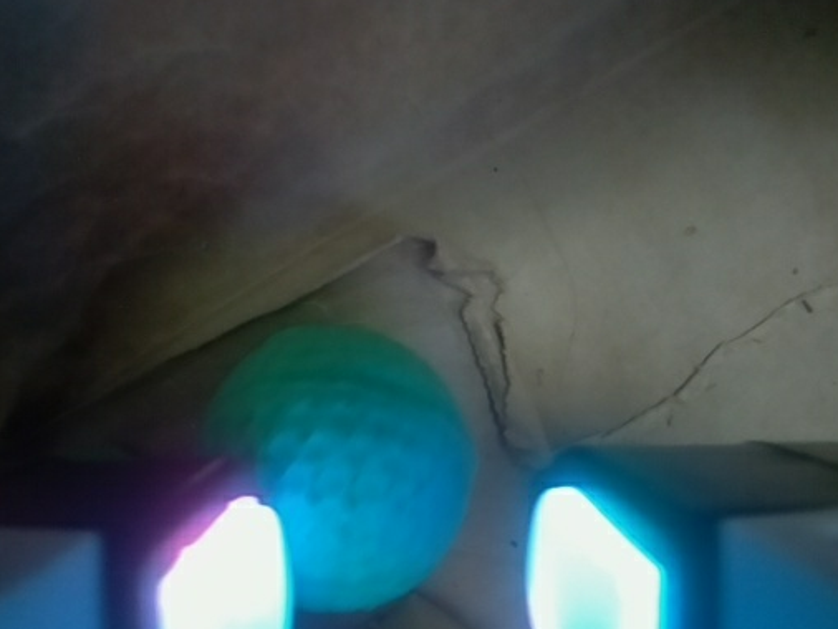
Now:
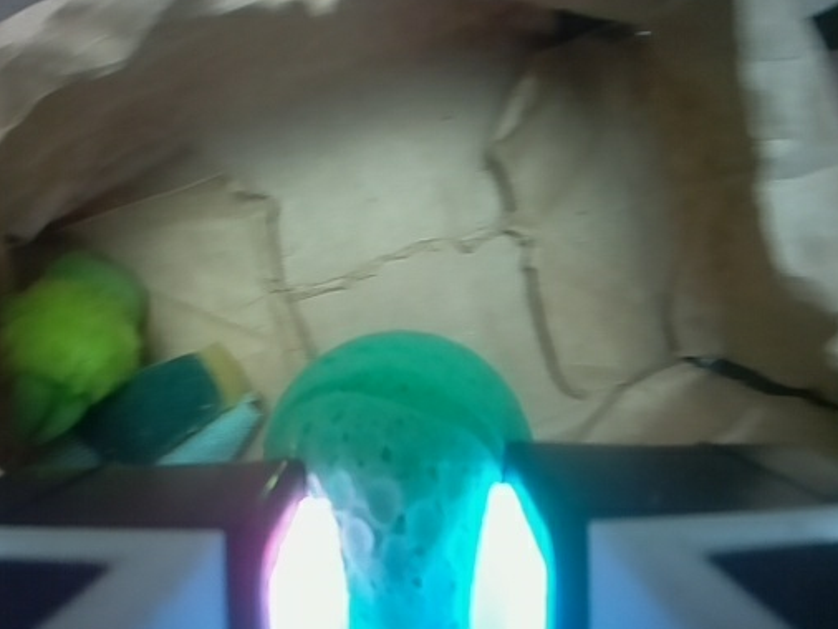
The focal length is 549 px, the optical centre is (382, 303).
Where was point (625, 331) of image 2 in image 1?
out of view
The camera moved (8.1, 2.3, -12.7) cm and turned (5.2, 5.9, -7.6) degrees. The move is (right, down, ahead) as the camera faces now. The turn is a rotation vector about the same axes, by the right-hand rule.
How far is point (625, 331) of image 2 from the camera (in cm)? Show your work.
Same point in image 1: out of view, so can't triangulate
Depth ≈ 24.8 cm
